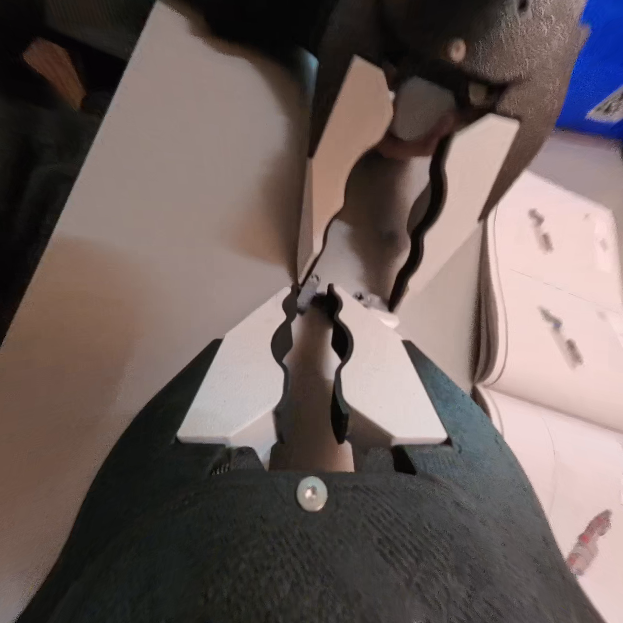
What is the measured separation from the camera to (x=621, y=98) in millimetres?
231

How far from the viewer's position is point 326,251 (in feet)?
0.55

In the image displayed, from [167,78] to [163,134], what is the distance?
0.05 meters

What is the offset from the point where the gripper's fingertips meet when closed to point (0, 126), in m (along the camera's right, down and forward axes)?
(-0.185, -0.096, 0.002)

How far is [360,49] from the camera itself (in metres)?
0.11

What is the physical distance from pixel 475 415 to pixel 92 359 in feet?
0.52

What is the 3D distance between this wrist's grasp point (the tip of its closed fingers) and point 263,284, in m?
0.03

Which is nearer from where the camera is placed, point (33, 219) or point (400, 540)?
point (400, 540)

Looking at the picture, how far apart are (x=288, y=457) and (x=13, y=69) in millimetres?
303

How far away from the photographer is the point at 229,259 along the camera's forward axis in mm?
153

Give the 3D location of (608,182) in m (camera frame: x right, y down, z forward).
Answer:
(0.288, -0.125, 0.253)

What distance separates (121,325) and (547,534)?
0.17 meters

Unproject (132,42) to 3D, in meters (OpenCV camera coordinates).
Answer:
(-0.150, -0.225, 0.218)

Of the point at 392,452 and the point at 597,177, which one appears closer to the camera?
the point at 392,452

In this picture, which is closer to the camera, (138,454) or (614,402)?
(138,454)

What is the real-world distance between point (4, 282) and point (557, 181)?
40.8 centimetres

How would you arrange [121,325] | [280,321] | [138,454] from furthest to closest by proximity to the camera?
[121,325]
[280,321]
[138,454]

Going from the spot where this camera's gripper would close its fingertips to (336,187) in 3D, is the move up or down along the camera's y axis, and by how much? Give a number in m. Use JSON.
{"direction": "up", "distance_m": 0.045}

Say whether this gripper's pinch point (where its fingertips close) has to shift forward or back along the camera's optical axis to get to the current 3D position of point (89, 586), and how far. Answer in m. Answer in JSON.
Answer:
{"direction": "back", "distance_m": 0.114}

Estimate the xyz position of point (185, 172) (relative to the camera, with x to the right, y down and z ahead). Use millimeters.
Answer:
(-78, -86, 162)

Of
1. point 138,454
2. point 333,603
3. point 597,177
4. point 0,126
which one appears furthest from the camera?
point 597,177

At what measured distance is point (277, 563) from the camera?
4.1cm

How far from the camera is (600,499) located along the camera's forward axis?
0.14 metres

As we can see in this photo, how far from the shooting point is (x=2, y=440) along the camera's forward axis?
0.11m

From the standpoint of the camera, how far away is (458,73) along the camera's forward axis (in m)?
0.11

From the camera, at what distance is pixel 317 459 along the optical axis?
0.13 m

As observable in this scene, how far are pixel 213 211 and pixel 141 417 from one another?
0.422ft
